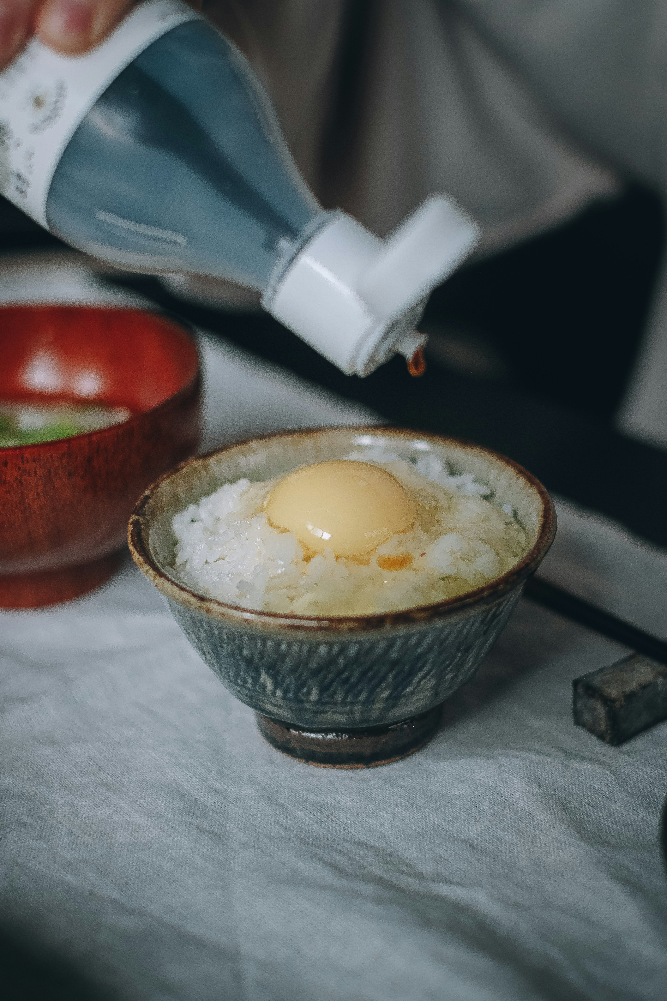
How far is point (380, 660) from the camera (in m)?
0.36
